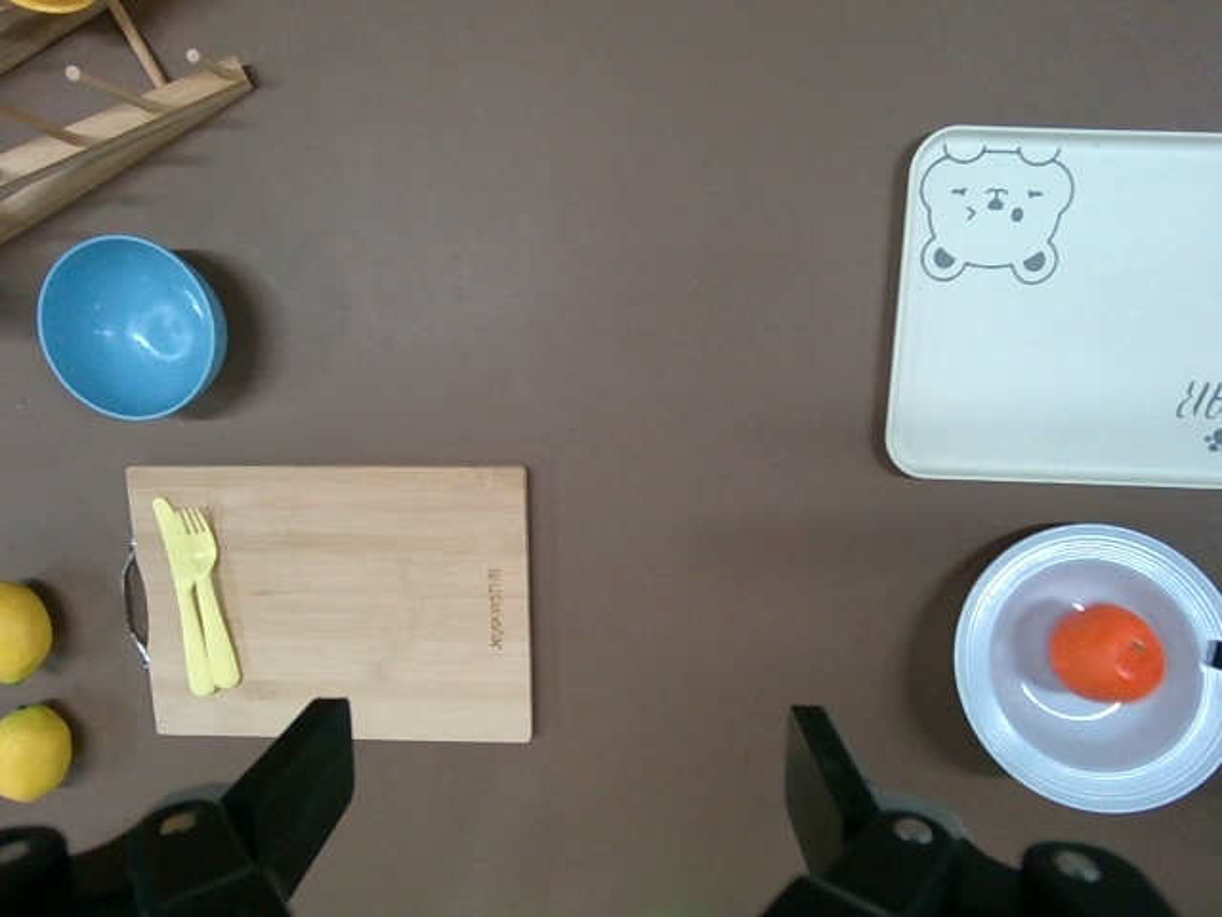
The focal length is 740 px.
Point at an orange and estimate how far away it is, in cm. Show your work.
Pixel: (1106, 654)
Edges: (1107, 604), (1107, 702)
Size in pixels = 702 - 604 = 98 px
Actual size ≈ 7.6 cm
Depth = focal length * actual size / size in pixels = 740 * 7.6 / 98 = 57.4 cm
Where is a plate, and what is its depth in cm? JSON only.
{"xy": [1177, 755], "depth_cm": 61.5}
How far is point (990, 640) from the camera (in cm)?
59.4
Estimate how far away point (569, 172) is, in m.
0.567
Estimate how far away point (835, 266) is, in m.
0.573
